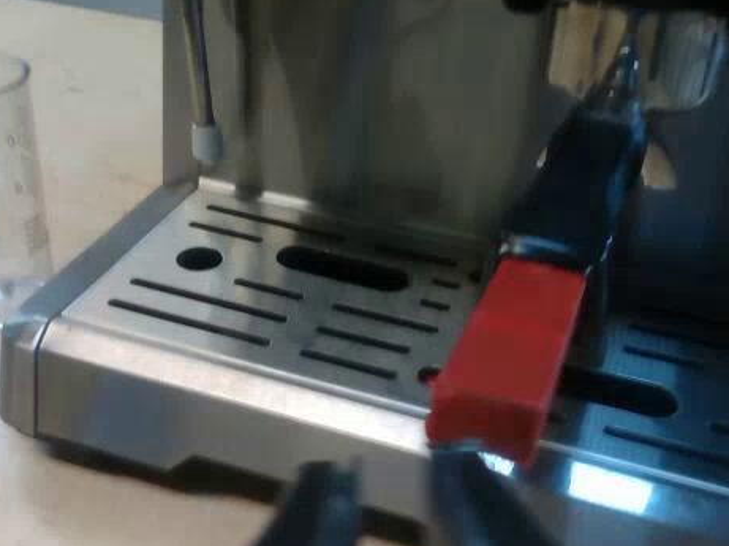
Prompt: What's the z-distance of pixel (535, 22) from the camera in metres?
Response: 0.361 m.

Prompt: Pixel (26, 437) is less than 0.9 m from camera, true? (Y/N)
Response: Y.

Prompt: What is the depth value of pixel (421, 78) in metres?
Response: 0.388 m.

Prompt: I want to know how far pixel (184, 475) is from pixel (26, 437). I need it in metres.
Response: 0.068 m.

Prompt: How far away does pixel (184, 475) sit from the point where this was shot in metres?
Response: 0.374 m.

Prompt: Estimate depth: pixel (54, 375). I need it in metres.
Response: 0.354 m.

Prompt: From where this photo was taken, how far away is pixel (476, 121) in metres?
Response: 0.388 m.

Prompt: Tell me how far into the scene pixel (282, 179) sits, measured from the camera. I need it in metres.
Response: 0.435 m.

